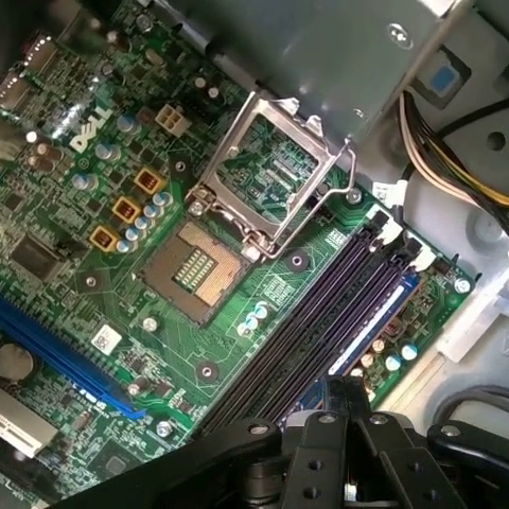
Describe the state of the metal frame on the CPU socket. The metal frame is lifted open.
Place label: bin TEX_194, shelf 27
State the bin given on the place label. TEX_194
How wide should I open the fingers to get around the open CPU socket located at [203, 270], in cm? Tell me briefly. Probably around 4.1 cm.
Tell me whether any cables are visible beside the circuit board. Yes, there are some.
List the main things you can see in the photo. Green circuit board, CPU socket, memory slots, capacitors, wires, metal case, black gripper
